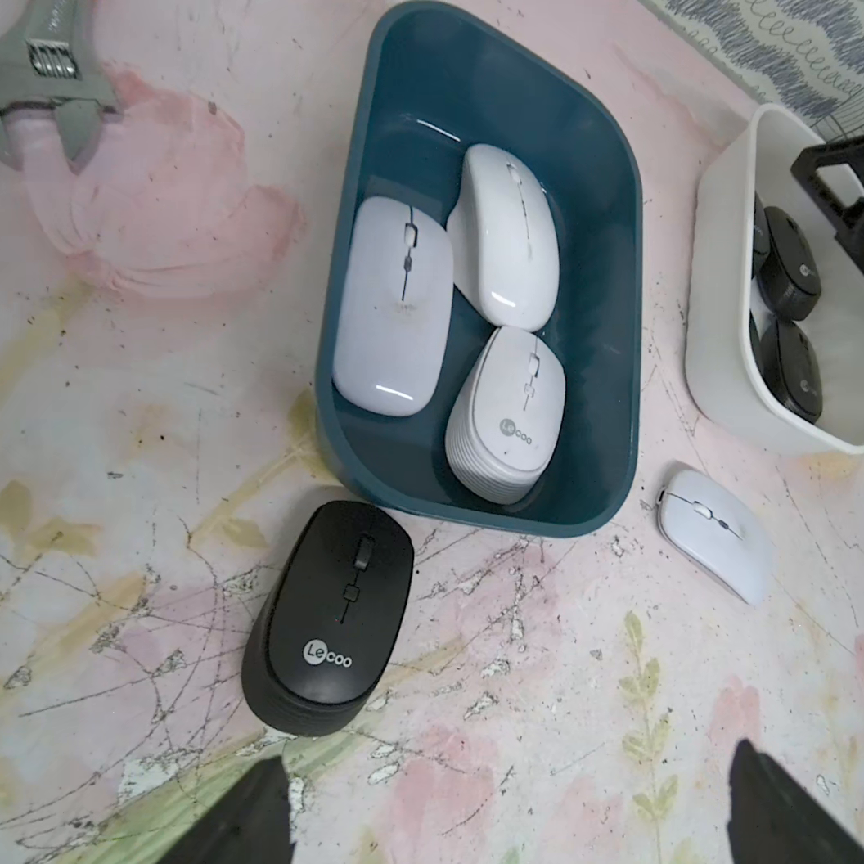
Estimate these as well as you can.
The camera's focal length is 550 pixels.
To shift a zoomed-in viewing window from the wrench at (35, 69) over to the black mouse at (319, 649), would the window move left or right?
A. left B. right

B

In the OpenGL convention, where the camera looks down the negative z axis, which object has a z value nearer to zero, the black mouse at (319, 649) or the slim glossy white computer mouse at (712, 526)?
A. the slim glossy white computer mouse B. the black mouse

B

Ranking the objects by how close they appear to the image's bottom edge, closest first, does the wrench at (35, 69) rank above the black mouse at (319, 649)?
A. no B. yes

A

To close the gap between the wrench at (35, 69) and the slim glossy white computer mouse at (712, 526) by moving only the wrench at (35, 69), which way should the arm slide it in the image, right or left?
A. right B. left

A

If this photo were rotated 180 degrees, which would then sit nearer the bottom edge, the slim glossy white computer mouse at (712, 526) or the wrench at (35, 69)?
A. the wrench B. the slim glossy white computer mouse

A

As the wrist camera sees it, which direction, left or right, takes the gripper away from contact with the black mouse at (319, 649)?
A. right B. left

A

